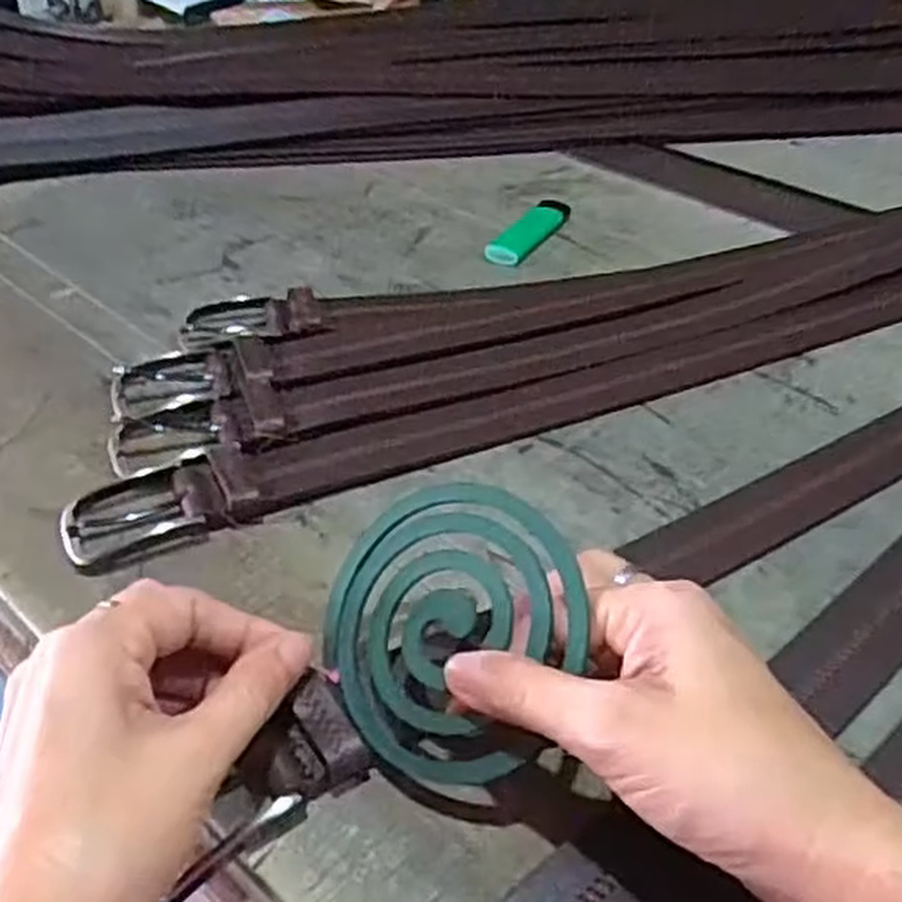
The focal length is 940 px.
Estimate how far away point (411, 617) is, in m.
0.306
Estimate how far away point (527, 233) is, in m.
0.601
